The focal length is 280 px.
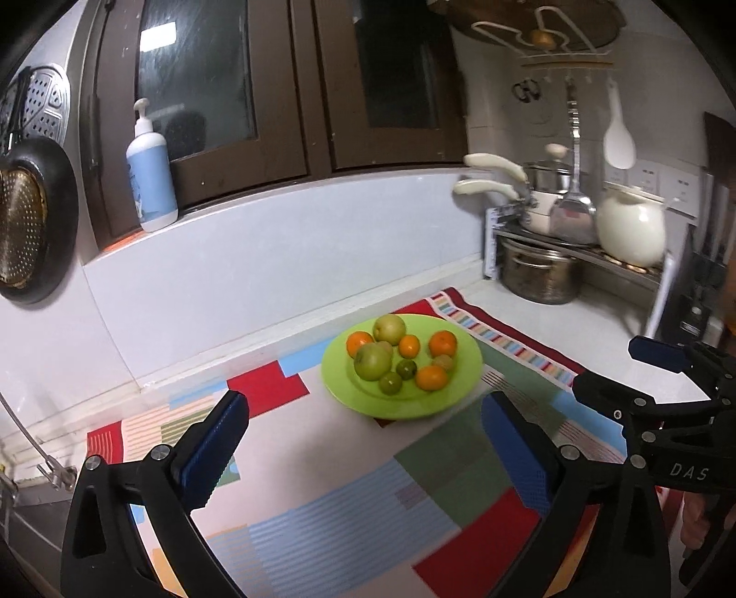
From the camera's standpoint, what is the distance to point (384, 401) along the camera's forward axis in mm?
329

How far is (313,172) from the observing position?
42.2cm

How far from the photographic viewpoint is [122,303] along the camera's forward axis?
279mm

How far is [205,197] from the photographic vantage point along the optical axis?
0.35m

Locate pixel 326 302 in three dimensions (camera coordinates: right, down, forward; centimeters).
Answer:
(-6.1, -1.5, 45.3)

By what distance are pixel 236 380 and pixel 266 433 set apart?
0.371 ft

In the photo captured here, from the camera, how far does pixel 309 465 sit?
10.51 inches

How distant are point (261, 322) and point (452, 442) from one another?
1.018 feet

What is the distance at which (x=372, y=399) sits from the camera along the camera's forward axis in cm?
33.0

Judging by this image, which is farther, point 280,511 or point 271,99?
point 271,99

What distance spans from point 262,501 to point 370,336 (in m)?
0.26

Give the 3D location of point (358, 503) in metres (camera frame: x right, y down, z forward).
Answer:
(-0.006, 0.181, 0.224)

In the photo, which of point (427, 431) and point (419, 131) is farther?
point (419, 131)

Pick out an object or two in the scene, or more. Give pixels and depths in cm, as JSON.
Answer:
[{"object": "green plate", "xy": [349, 391], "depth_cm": 34.4}, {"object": "soap bottle", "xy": [152, 180], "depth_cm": 25.3}, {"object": "rack", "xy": [598, 257], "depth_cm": 36.1}, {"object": "colourful patchwork cloth", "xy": [349, 496], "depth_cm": 23.1}]

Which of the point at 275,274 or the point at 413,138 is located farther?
the point at 413,138

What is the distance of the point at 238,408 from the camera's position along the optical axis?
10.0 cm

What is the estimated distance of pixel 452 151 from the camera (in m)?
0.55

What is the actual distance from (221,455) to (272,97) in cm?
47.4
